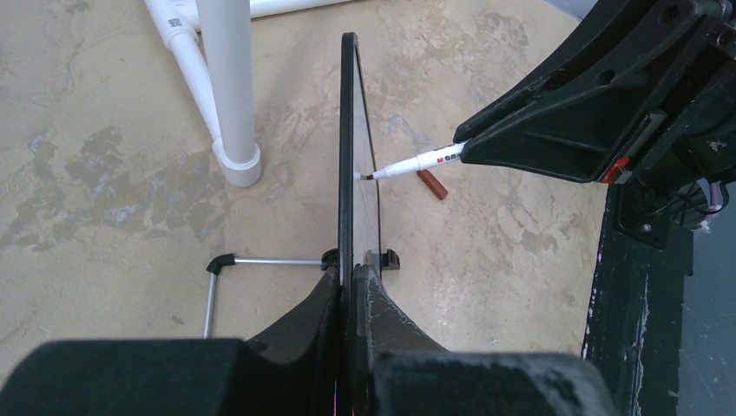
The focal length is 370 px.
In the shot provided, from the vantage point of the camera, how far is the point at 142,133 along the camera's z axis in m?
0.353

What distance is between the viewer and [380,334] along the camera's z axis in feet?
0.265

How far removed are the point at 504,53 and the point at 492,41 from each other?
24 mm

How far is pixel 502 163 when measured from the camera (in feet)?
0.723

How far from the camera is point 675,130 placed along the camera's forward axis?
0.621ft

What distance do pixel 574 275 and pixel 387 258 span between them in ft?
0.731

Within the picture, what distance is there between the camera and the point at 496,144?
21.2 centimetres

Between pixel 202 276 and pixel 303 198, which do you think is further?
pixel 303 198

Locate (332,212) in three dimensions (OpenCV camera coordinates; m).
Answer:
(-0.041, 0.001, 0.371)

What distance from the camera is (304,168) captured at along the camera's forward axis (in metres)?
0.381

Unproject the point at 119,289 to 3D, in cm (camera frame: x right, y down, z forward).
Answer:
(-20.9, 6.4, 30.4)

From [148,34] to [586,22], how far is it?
0.412 meters

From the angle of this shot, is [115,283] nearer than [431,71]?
Yes

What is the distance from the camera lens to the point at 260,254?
34.1 centimetres

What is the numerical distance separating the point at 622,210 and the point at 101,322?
55.5cm

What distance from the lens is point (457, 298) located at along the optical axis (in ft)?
1.220

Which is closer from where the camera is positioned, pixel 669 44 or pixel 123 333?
pixel 669 44
